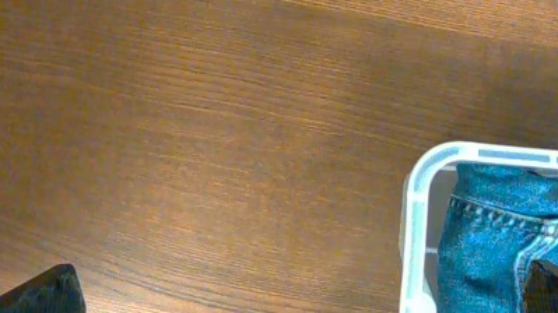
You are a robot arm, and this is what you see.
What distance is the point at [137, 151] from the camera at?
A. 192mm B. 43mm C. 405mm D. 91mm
C

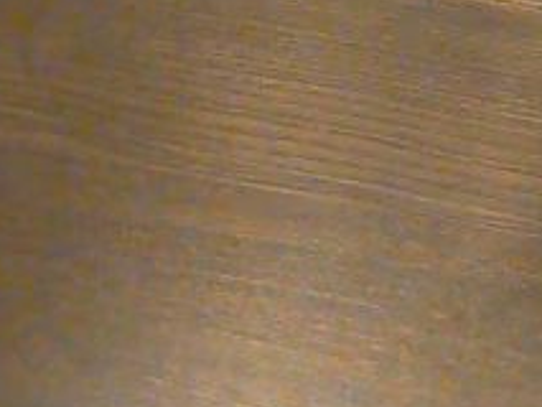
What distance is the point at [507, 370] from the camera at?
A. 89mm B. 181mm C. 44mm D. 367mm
D

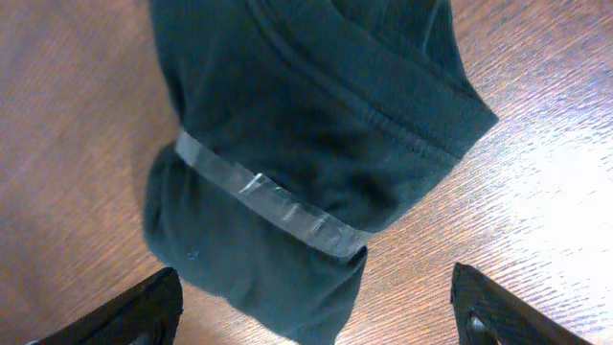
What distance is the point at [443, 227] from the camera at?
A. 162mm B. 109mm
A

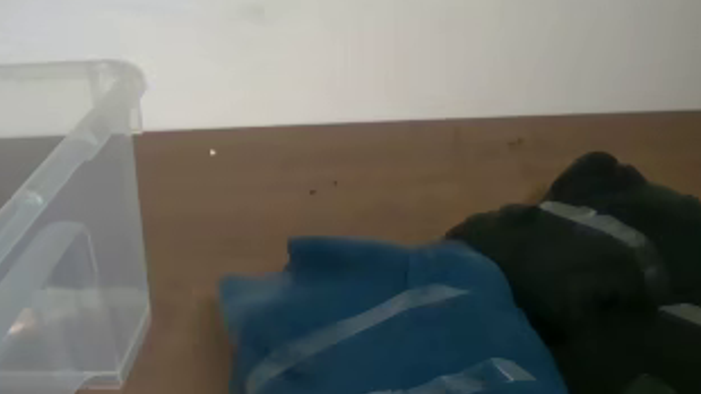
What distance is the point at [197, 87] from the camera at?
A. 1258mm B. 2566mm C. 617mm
C

